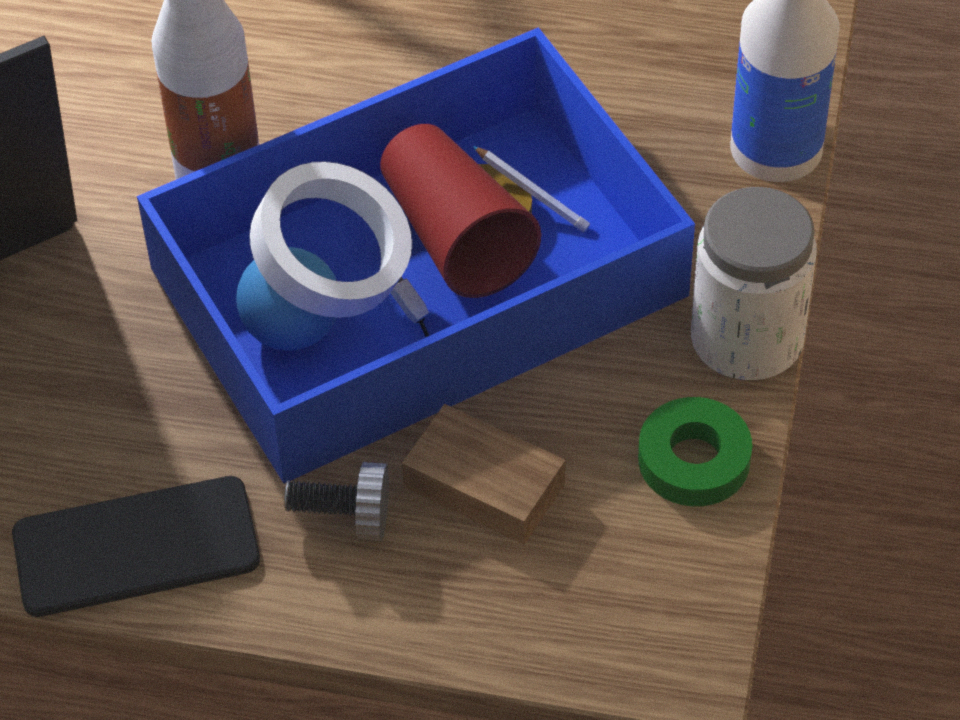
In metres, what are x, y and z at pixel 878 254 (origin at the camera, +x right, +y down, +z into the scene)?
(0.420, -0.111, 2.637)

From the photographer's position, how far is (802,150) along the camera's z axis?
1693 mm

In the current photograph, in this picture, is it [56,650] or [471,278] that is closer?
[471,278]

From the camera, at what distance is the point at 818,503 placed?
245.3cm

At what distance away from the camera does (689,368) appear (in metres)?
1.622

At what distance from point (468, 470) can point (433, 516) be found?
39mm

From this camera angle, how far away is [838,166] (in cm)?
271.1

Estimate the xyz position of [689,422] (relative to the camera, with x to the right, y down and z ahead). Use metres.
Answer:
(0.132, 0.039, 1.574)

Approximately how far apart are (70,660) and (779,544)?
0.688 metres

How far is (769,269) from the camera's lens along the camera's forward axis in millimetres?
1523

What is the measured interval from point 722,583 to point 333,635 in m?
0.238

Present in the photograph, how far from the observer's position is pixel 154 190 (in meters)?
1.623

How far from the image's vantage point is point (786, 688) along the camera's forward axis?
7.649ft

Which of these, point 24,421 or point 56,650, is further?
point 56,650

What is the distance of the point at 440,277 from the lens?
65.65 inches

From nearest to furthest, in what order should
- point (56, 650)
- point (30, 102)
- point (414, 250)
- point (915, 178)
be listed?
point (30, 102), point (414, 250), point (56, 650), point (915, 178)

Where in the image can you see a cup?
[454,206]

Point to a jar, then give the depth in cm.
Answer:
(753, 283), 153.6 cm

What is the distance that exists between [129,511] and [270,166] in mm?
257
